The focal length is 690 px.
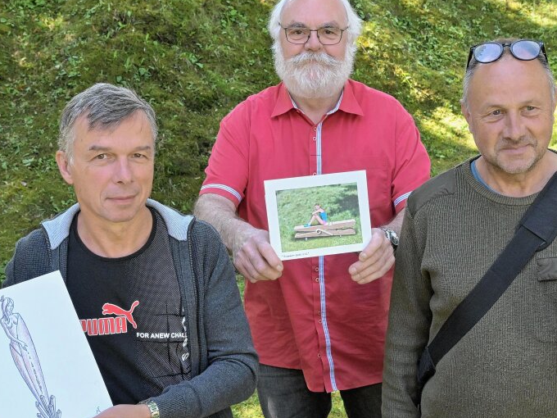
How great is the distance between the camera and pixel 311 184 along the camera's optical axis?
2.82 m

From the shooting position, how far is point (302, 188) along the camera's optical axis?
9.26 feet

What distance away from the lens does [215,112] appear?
878 centimetres

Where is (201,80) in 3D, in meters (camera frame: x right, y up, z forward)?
(-1.00, 1.66, 8.98)

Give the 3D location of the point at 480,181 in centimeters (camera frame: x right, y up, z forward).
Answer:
(73, 10, 246)

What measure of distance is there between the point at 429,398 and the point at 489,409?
0.23 m

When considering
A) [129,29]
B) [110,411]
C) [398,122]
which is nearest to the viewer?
[110,411]

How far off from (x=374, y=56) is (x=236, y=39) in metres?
2.20

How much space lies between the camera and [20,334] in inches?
91.6

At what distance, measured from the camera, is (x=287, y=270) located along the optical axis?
10.7 feet

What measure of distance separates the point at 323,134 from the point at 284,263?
0.63 m

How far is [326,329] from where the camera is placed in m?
3.22

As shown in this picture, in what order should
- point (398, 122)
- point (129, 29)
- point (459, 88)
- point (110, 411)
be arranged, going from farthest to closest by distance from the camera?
point (459, 88) → point (129, 29) → point (398, 122) → point (110, 411)

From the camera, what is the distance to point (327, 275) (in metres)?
3.21

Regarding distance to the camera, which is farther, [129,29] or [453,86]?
[453,86]

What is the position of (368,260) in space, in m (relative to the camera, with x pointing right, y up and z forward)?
(0.36, -0.20, 2.71)

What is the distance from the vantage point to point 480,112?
7.90 ft

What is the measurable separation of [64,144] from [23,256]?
411 mm

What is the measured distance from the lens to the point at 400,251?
2.64m

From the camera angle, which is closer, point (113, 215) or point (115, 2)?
point (113, 215)

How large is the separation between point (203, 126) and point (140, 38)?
1.46 meters

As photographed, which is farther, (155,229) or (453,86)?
(453,86)

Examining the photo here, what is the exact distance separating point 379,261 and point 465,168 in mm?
502
